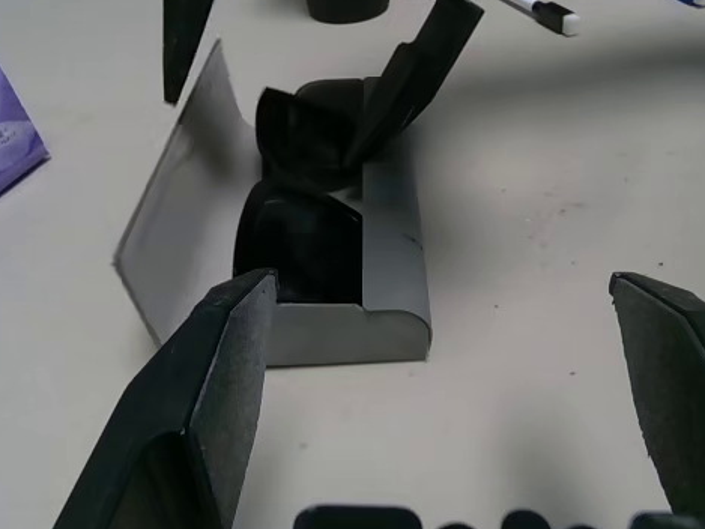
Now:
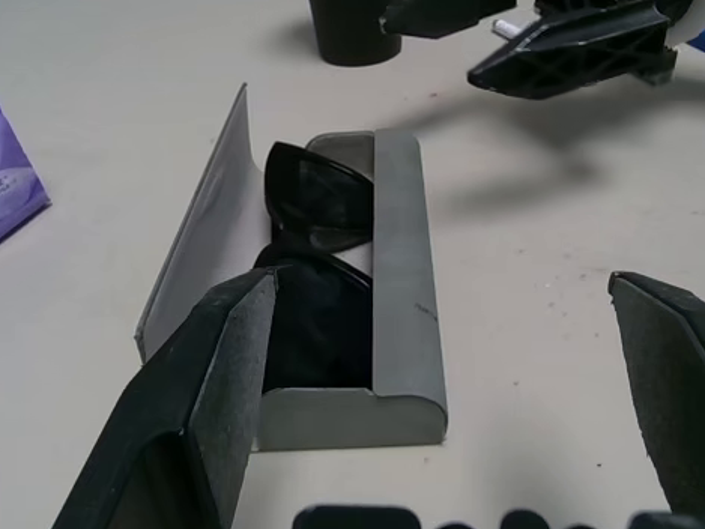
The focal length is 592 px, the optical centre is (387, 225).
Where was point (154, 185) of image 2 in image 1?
[149, 138]
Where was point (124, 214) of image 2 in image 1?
[121, 165]
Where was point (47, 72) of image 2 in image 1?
[39, 35]
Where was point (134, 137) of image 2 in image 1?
[128, 94]
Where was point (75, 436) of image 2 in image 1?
[85, 362]
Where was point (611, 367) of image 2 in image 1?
[586, 290]
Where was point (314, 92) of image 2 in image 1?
[304, 48]
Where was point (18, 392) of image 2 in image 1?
[29, 326]
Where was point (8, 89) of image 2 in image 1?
[1, 51]
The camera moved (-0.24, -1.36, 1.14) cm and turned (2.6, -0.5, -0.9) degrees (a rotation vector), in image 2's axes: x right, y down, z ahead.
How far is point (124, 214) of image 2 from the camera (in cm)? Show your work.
Same point in image 1: (121, 165)
Lens distortion: small
Corrected for the turn = (121, 165) rotated by (-2.6, 0.5, 0.9) degrees = (129, 188)
Disparity in y = 188 − 214 = -26 px
Pixels from centre = 188 − 225 = -37 px
Depth = (focal length × move down − pixels from centre × move ahead) ÷ disparity = (592 × (-1.36) − (-37) × 1.14) ÷ (-26) = (-805.12 − (-42.18)) ÷ (-26) = -762.94 ÷ (-26) = 29.3 cm
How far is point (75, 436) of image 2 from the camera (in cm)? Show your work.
Same point in image 1: (85, 362)
Lens distortion: small
Corrected for the turn = (85, 362) rotated by (-2.6, 0.5, 0.9) degrees = (86, 385)
Disparity in y = 385 − 436 = -51 px
Pixels from centre = 385 − 225 = 160 px
Depth = (focal length × move down − pixels from centre × move ahead) ÷ disparity = (592 × (-1.36) − 160 × 1.14) ÷ (-51) = (-805.12 − 182.4) ÷ (-51) = -987.52 ÷ (-51) = 19.4 cm
